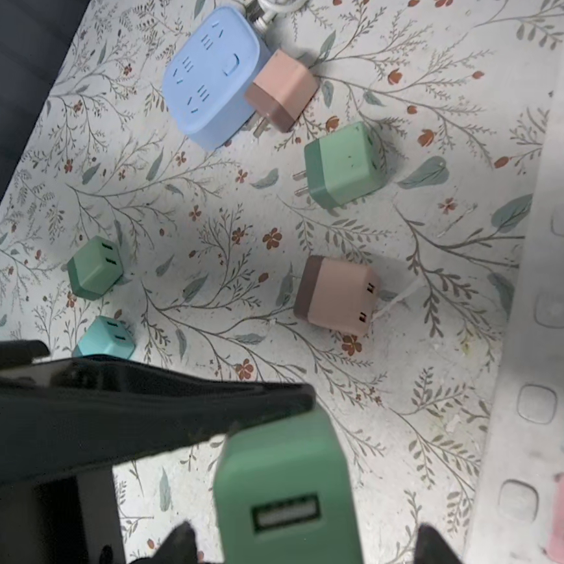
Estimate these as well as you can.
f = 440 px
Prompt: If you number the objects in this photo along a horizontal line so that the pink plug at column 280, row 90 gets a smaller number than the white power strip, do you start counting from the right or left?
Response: left

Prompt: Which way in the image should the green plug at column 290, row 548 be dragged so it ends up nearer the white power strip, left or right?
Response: right

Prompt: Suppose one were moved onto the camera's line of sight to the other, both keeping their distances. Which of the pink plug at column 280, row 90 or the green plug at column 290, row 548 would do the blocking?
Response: the green plug

